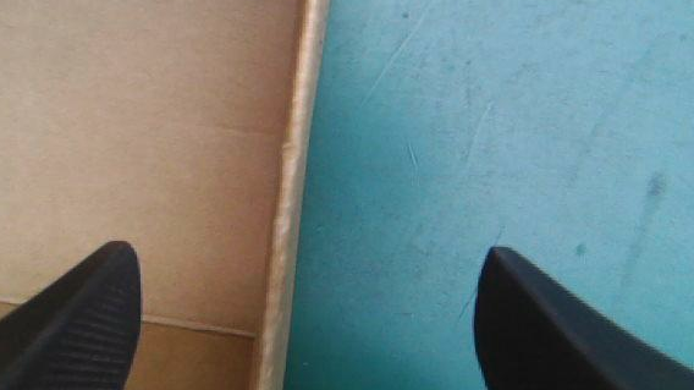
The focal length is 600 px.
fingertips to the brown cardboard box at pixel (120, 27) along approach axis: 138 millimetres
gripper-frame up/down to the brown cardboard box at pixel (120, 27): up: 25 millimetres
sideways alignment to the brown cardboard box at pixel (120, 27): left: 74 millimetres
